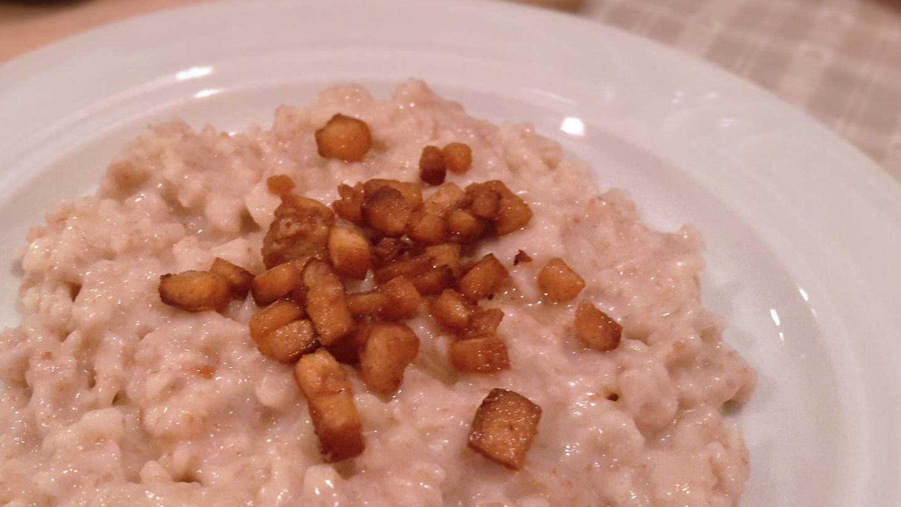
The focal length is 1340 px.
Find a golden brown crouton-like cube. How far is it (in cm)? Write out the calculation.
Pixel: (330, 406)
Opposite edges: (312, 354), (347, 457)
Apparent size = sqrt((347 - 312)**2 + (457 - 354)**2) = 109 px
Actual size ~ 1.9 cm
Distance = focal length * actual size / apparent size = 1340 * 1.9 / 109 = 23.4 cm
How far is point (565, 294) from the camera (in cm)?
26.2
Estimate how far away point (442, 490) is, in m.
0.236
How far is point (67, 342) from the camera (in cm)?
26.0
